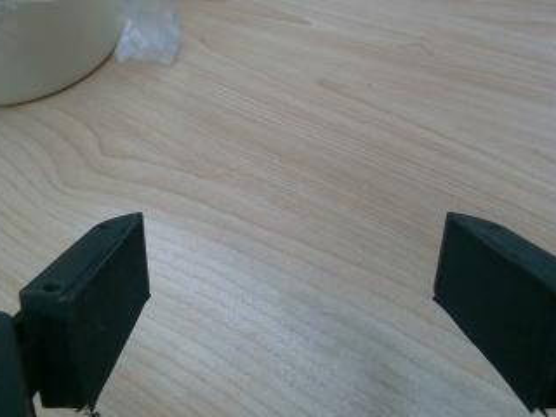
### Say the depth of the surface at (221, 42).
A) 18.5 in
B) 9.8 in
B

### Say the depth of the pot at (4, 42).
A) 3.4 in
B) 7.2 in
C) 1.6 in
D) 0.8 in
B

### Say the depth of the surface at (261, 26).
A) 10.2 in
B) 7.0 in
A

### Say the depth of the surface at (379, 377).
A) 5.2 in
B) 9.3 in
A

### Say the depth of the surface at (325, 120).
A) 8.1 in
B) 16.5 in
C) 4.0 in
A

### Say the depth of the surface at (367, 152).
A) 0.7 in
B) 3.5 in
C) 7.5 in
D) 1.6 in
C

